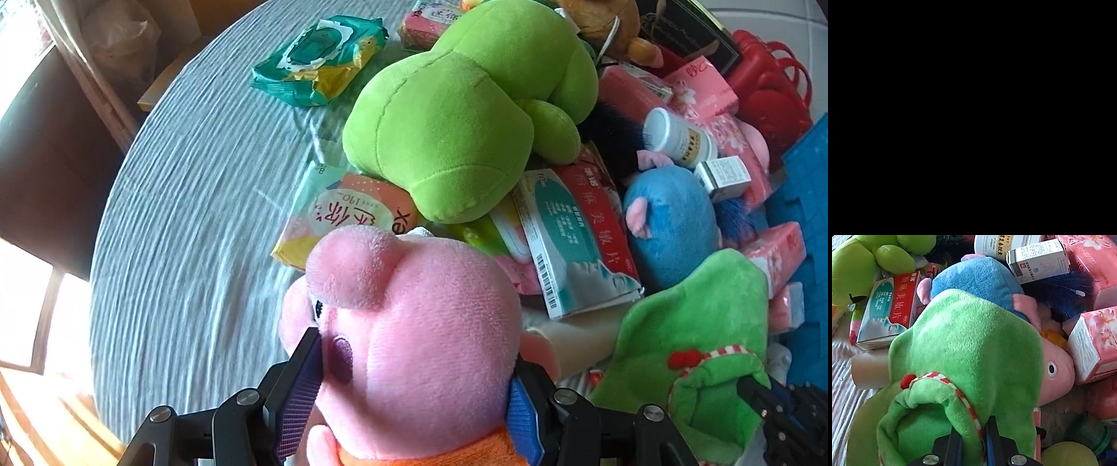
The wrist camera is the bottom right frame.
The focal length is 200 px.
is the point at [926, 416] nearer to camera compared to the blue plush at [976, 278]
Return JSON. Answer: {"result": true}
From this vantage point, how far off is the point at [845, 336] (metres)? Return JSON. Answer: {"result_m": 0.257}
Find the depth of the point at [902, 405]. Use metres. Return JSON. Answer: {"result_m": 0.133}
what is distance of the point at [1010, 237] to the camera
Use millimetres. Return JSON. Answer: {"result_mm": 207}
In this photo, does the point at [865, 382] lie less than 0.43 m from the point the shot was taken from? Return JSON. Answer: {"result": true}
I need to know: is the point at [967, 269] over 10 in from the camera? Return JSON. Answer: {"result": false}
